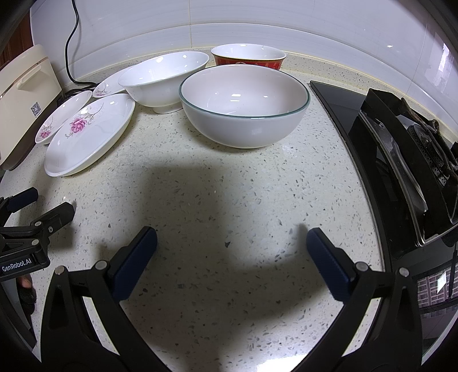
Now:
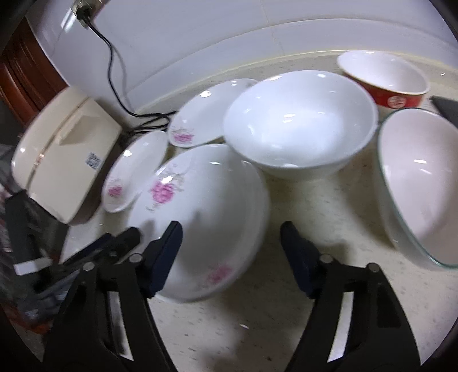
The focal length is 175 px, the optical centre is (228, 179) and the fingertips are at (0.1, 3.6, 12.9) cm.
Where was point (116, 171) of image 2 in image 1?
[50, 120]
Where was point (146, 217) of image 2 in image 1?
[63, 142]
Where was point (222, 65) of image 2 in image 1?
[146, 50]
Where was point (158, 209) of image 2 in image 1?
[71, 136]
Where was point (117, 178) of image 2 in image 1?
[49, 125]
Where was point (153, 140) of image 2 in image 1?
[82, 97]
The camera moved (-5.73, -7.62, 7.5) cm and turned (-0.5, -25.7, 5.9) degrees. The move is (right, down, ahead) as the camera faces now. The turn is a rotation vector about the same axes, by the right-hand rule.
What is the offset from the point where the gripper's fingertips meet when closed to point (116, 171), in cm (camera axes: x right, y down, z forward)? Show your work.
In image 1: (50, 120)
Lens distortion: too large to triangulate
Depth by eye: about 26.1 cm
Right of the camera: about -19.6 cm
Down from the camera: about -1.4 cm
Offset = (right, down, depth) - fingertips = (-19.6, -1.4, 26.1) - (0.1, 3.6, 12.9) = (-19.7, -5.0, 13.2) cm
Between the fingers? no
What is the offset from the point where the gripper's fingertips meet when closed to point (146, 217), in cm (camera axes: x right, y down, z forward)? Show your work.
In image 1: (63, 142)
Lens distortion: too large to triangulate
Depth by eye: about 16.2 cm
Right of the camera: about -8.3 cm
Down from the camera: about 3.9 cm
Offset = (right, down, depth) - fingertips = (-8.3, 3.9, 16.2) - (0.1, 3.6, 12.9) = (-8.4, 0.3, 3.3) cm
Between the fingers? no
